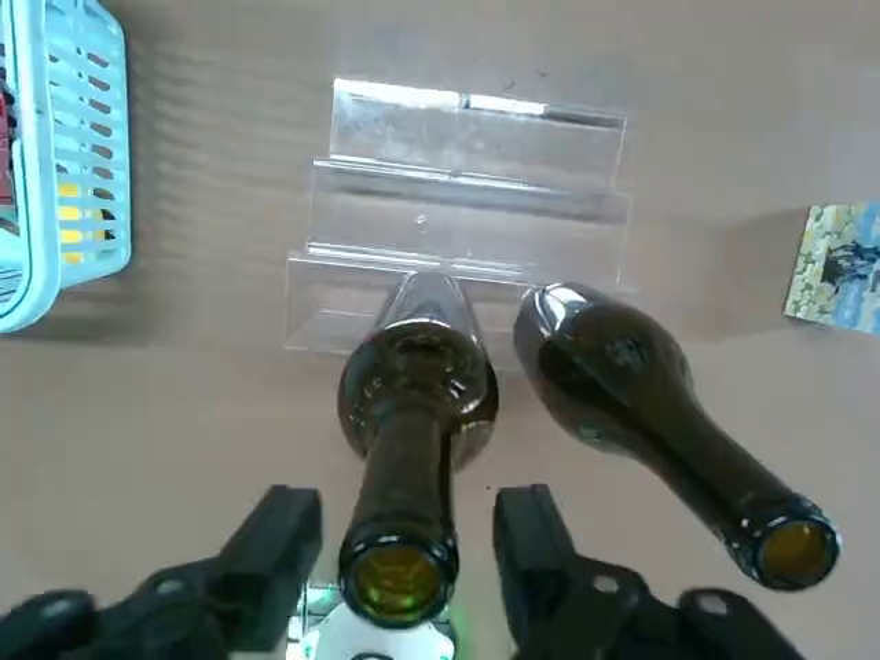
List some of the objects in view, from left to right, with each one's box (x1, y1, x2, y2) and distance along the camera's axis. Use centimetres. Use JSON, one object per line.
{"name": "light blue plastic basket", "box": [0, 0, 131, 333], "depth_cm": 42.3}
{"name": "clear acrylic display stand", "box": [285, 78, 631, 370], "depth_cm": 55.8}
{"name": "dark glass bottle", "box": [514, 285, 840, 591], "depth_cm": 27.2}
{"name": "small patterned box", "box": [785, 204, 880, 334], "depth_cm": 52.7}

